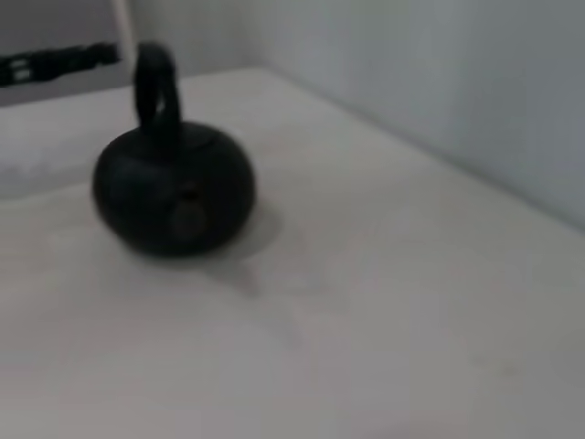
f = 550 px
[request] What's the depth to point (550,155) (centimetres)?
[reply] Maybe 46.2 centimetres.
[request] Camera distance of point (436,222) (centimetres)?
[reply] Maybe 47.5 centimetres.
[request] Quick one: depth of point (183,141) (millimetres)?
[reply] Around 411 millimetres.
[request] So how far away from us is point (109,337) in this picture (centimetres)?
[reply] Somewhere near 36.9 centimetres.
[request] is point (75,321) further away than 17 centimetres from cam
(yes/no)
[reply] yes
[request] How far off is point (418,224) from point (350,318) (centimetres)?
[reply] The distance is about 13.4 centimetres.
